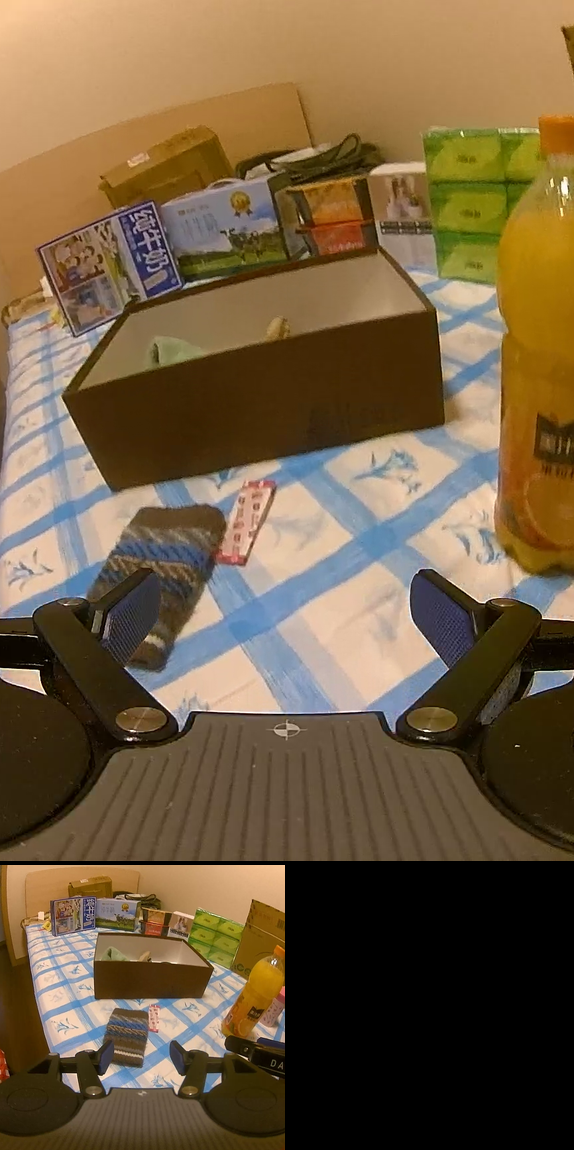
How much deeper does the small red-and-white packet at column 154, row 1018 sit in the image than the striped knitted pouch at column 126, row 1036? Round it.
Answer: ~7 cm.
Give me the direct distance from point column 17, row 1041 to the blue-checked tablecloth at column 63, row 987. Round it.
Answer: ~75 cm.
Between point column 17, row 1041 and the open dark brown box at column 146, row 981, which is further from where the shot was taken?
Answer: Point column 17, row 1041.
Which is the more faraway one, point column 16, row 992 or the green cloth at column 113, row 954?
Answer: Point column 16, row 992.
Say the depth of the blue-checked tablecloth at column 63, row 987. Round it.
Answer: ~46 cm.
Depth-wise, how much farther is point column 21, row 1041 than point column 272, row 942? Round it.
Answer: ~33 cm.
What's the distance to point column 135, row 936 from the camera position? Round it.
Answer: ~57 cm.
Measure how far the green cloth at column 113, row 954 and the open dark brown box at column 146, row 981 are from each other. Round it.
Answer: ~18 cm.
